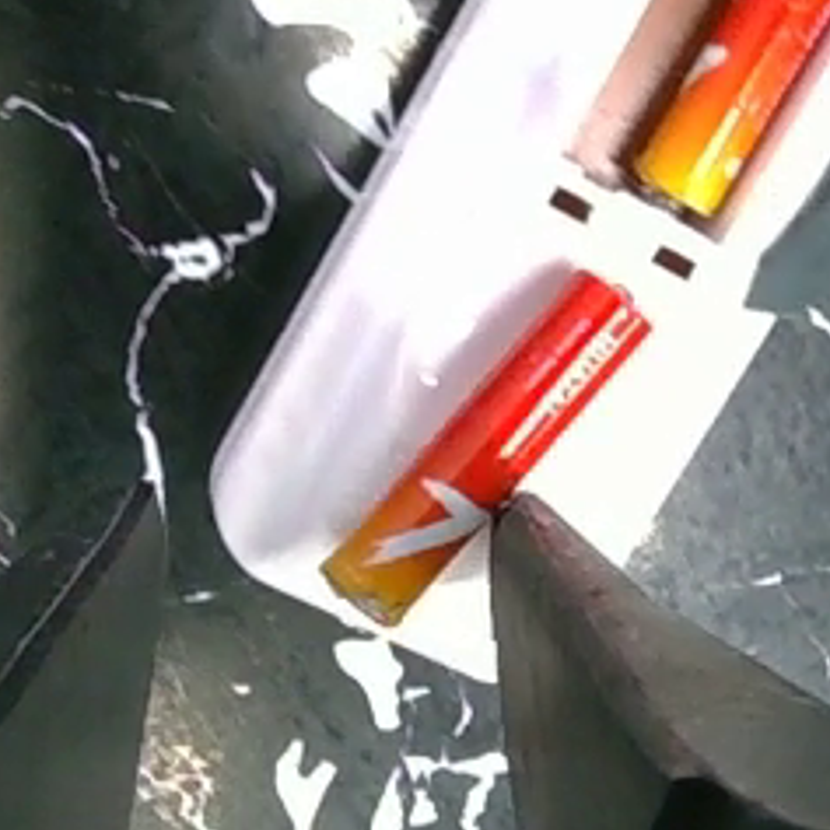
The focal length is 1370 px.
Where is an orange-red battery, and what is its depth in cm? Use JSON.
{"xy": [478, 464], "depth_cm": 15.1}
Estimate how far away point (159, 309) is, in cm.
16.5
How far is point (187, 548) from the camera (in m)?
0.17
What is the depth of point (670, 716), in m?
0.09
